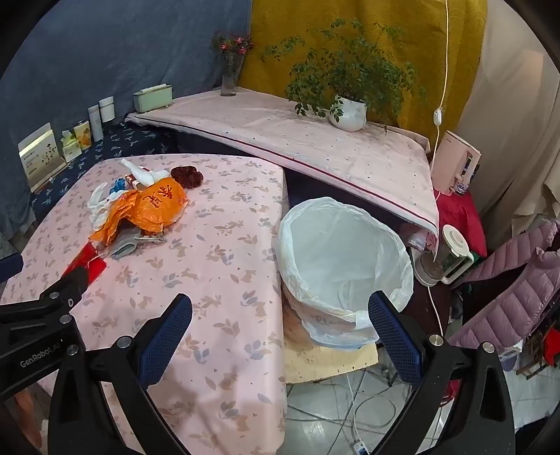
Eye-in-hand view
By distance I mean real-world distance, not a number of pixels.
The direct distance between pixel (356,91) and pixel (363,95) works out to 19.6 centimetres.
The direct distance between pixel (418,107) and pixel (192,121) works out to 97.6 centimetres.
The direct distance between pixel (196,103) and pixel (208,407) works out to 120.1 centimetres.
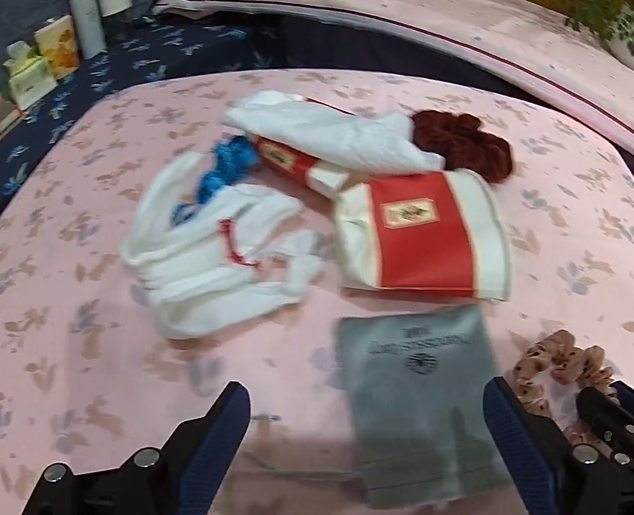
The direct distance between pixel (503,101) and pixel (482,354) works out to 31.4 centimetres.
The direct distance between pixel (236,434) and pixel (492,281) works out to 13.5 centimetres.
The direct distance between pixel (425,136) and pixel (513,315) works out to 14.8 centimetres.
